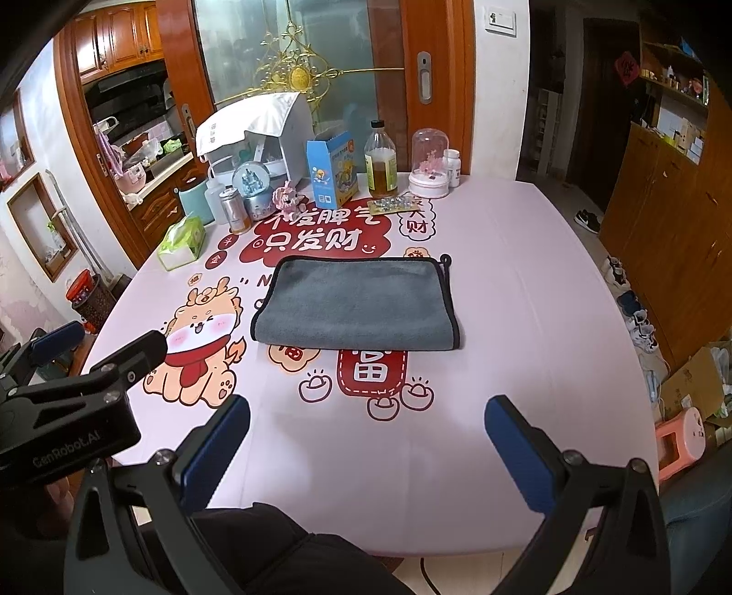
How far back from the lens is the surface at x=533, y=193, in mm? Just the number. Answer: 664
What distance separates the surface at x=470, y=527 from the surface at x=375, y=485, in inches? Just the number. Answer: 5
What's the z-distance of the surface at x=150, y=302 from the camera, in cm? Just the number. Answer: 51
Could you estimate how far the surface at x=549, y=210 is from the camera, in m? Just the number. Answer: 0.60
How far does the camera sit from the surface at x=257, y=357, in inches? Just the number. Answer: 16
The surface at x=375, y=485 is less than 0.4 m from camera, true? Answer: Yes.
